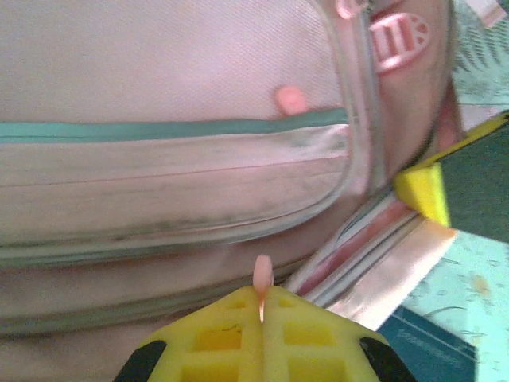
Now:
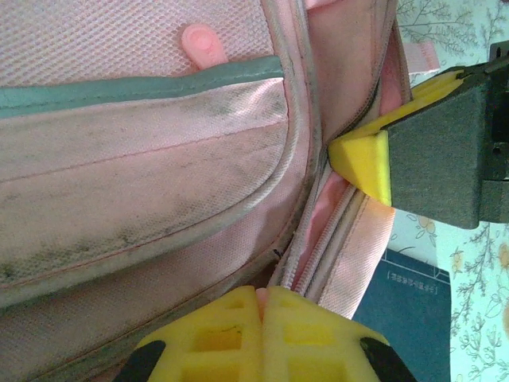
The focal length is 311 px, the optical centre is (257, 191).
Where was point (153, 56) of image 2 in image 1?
[256, 105]
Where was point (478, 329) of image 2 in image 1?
out of view
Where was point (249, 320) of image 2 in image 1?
on the gripper
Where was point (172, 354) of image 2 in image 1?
on the gripper
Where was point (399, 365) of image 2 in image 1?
on the gripper
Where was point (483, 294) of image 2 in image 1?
out of view
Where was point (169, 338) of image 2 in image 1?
on the gripper
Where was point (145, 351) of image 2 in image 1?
on the gripper
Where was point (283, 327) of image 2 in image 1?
on the gripper
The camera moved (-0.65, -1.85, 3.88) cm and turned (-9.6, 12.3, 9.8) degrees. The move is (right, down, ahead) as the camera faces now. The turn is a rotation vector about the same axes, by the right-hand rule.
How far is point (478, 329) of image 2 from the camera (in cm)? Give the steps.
In image 1: out of view, so can't triangulate
Estimated depth ~ 24.6 cm
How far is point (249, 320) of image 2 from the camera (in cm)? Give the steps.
In image 1: it moves with the camera, so can't triangulate
Estimated depth ~ 7.1 cm
